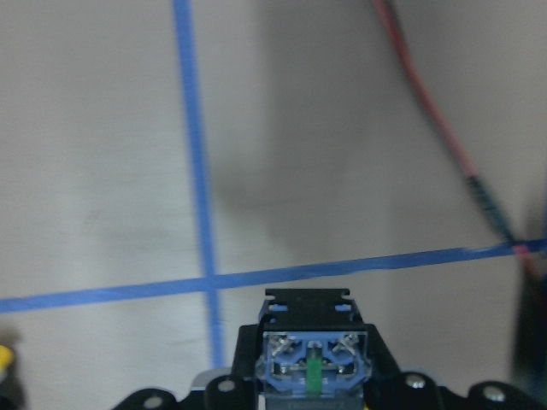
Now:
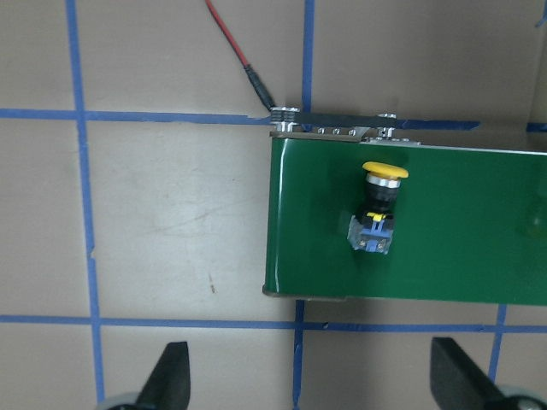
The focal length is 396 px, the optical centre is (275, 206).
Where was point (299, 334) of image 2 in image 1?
out of view
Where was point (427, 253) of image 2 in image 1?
out of view
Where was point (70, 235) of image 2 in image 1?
out of view
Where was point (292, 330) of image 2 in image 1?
out of view
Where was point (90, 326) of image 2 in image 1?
out of view
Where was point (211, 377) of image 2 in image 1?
out of view
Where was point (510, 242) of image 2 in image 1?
out of view
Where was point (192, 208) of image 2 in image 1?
hidden
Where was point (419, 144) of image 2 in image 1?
out of view
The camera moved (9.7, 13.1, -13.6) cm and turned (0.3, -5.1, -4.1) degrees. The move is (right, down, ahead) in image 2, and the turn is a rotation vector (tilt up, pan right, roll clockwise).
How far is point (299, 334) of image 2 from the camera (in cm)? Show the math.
Same point in image 1: out of view, so can't triangulate
Depth: about 47.3 cm
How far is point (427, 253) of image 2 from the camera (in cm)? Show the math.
Same point in image 1: out of view, so can't triangulate
Depth: about 37.9 cm
